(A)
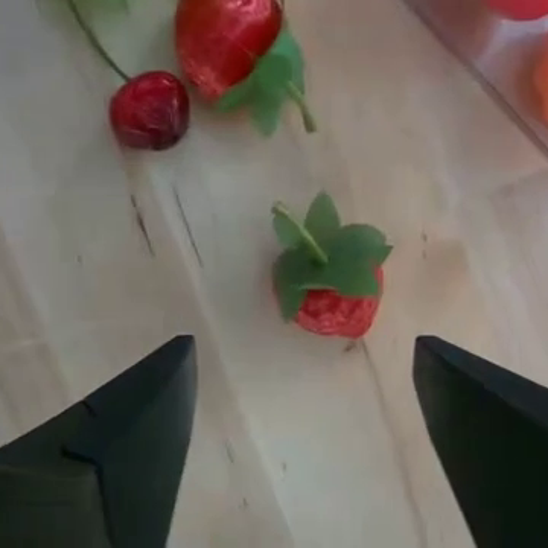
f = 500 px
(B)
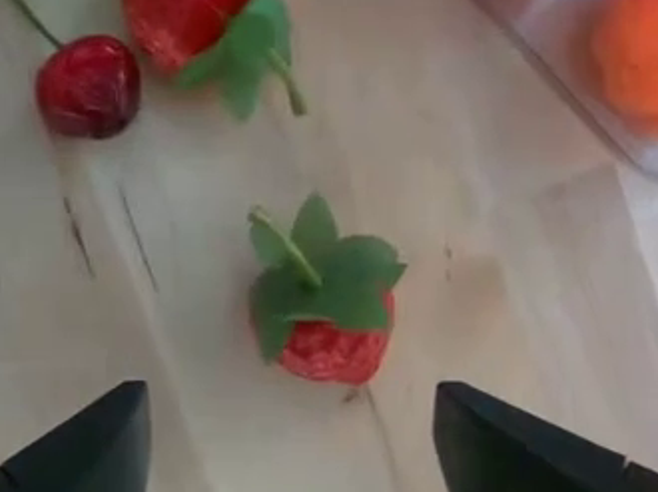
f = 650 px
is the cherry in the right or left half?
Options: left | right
left
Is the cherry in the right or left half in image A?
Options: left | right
left
